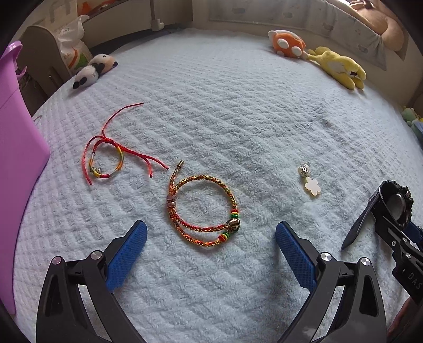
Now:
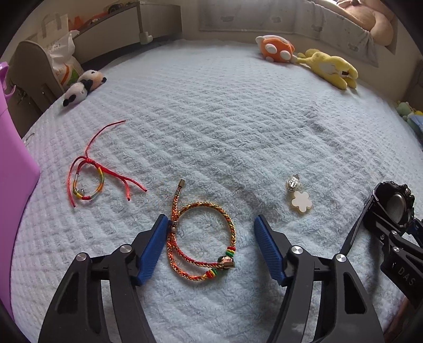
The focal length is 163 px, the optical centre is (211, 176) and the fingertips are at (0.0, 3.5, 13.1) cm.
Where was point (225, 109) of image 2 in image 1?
[242, 99]
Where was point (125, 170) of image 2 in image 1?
[145, 150]
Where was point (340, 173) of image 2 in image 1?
[344, 166]
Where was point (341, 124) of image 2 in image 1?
[347, 122]
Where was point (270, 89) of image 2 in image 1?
[282, 83]
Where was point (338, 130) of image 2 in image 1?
[344, 127]
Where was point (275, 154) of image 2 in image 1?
[288, 143]
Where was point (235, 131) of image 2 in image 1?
[252, 119]
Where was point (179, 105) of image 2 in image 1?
[197, 92]
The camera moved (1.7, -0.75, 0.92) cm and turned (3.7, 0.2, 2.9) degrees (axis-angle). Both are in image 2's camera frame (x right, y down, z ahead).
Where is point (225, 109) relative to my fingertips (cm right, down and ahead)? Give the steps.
In image 1: (242, 99)
Lens distortion: too large to triangulate
Estimated depth ≈ 19.2 cm
Right of the camera ≈ 1.7 cm
Down from the camera ≈ -8.4 cm
Offset = (right, down, depth) - fingertips = (1.7, -8.4, 19.2) - (0.0, 3.5, 13.1) = (1.7, -11.9, 6.1) cm
If I closed now, would that point be between the fingertips? no
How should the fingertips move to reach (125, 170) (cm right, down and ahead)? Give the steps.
In image 1: (145, 150)
Lens distortion: too large to triangulate
Estimated depth ≈ 14.0 cm
Right of the camera ≈ -8.3 cm
Down from the camera ≈ -0.6 cm
Offset = (right, down, depth) - fingertips = (-8.3, -0.6, 14.0) - (0.0, 3.5, 13.1) = (-8.3, -4.1, 0.9) cm
If I closed now, would that point be between the fingertips? no
